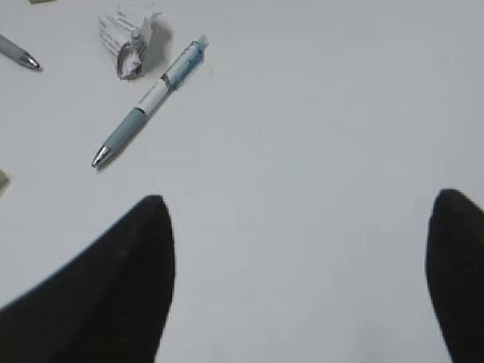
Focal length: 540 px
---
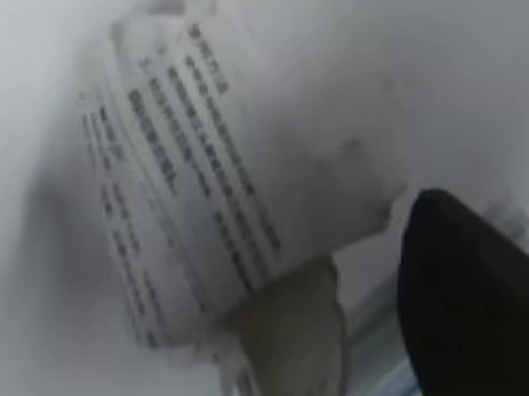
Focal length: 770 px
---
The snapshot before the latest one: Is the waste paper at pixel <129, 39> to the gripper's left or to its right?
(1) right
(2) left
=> (2)
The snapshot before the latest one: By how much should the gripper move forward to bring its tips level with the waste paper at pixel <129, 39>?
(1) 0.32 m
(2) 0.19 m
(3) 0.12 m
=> (1)
